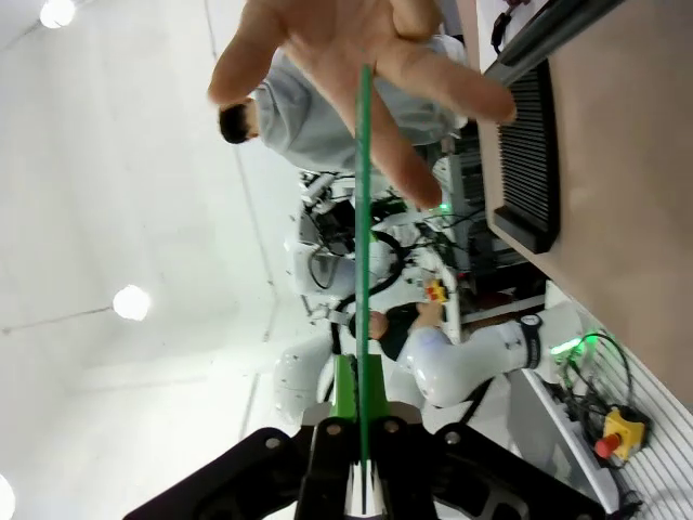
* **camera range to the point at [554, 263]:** 0.59 metres
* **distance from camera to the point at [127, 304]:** 3.29 metres
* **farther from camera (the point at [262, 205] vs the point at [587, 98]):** the point at [262, 205]
